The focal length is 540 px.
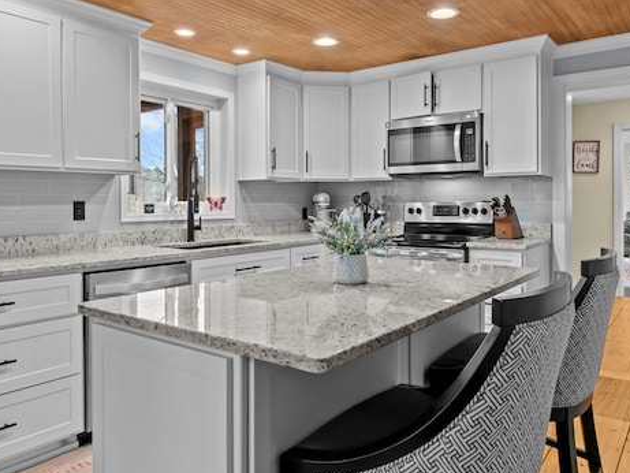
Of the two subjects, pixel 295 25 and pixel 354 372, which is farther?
pixel 295 25

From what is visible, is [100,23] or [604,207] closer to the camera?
[100,23]

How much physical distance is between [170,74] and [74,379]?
223 centimetres

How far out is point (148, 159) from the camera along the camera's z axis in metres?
3.96

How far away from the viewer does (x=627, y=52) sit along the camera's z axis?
11.7ft

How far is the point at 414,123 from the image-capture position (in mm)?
4203

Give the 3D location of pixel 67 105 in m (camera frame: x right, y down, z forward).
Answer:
(-1.34, -0.71, 2.95)

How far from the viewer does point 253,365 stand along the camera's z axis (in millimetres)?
1162

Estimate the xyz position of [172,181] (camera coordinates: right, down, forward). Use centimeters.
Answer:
(-107, -42, 410)

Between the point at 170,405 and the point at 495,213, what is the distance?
3.25 metres

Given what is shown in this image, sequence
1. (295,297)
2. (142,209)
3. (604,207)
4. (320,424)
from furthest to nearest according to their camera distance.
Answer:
(604,207)
(142,209)
(295,297)
(320,424)

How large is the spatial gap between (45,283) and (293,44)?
90.8 inches

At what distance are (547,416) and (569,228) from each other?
3.07 m

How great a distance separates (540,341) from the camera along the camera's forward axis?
39.1 inches

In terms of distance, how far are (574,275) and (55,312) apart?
5118 millimetres

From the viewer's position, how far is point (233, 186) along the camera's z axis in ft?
14.5

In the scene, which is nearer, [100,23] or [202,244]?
[100,23]

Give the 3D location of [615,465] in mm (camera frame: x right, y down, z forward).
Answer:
(1357, 1032, 2410)

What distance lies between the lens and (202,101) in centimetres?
429

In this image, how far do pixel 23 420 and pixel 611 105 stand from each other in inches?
252

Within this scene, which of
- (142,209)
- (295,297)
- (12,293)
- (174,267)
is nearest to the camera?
(295,297)

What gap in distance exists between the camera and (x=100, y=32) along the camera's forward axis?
10.1 ft

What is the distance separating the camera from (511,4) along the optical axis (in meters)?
2.97
